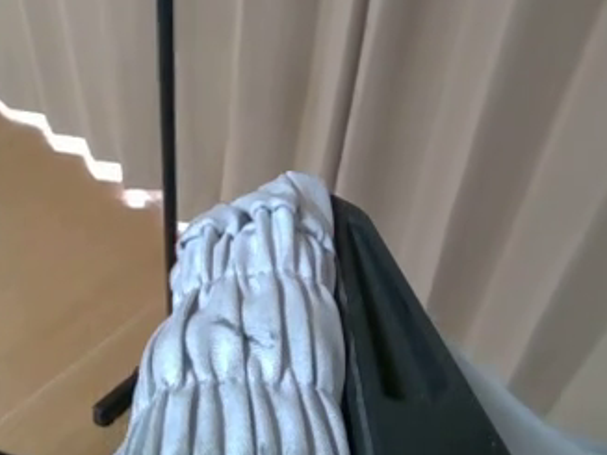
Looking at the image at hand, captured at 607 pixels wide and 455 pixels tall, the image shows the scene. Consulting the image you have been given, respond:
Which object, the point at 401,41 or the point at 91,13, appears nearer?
the point at 401,41

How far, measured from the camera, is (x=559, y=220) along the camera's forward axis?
844 millimetres

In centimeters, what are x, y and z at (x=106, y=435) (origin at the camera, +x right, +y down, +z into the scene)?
(-33.5, 35.6, 100.1)

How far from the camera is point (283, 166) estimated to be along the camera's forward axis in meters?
1.06

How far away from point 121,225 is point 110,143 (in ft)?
0.62

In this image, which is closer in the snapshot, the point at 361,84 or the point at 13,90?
the point at 361,84

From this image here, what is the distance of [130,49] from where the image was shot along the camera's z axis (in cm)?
105.5

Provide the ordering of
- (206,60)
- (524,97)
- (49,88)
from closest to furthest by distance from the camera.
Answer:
(524,97)
(206,60)
(49,88)

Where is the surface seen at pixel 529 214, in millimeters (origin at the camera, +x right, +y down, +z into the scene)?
(314, -17, 861)

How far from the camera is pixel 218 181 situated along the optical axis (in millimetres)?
1145

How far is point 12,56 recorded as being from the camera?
49.72 inches

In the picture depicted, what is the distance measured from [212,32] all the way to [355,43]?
242 mm

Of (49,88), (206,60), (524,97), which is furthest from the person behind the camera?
(49,88)

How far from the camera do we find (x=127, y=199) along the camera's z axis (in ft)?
4.46

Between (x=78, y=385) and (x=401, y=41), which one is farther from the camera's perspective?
(x=78, y=385)

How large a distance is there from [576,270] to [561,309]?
0.08m

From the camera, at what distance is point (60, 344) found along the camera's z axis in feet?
3.63

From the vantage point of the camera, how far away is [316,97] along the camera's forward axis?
925 mm

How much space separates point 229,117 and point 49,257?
0.53m

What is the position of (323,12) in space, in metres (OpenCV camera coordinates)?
(0.028, -0.294, 0.834)

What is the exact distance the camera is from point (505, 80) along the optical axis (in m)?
0.77

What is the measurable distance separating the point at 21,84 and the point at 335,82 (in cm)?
79.7

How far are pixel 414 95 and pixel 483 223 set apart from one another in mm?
219
